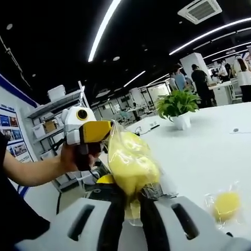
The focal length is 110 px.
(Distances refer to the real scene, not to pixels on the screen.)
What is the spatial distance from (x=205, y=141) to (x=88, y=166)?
58.8 centimetres

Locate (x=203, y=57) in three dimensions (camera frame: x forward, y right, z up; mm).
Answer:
(4027, 4222, 3773)

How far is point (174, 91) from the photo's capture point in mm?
725

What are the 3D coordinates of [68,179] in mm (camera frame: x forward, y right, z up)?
(1983, -1262, -1171)

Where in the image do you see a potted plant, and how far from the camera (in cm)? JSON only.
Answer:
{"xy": [176, 104], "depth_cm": 73.1}

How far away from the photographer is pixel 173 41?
9.191 feet

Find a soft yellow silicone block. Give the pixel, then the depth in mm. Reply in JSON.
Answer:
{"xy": [131, 164], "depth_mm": 86}

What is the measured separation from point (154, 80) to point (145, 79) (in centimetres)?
53.4

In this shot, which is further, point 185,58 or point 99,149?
point 185,58

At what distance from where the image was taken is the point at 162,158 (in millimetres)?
569

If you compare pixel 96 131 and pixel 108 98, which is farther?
pixel 108 98

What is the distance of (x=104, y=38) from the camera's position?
204.2cm

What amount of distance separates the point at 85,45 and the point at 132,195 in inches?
116.79

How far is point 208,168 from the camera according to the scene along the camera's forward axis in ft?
1.052

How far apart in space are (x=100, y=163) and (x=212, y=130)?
1.138 m

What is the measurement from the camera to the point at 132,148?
9.8 centimetres

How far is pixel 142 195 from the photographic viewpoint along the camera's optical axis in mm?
72

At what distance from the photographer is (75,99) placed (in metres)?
2.429

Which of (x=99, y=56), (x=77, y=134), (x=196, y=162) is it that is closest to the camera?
(x=77, y=134)
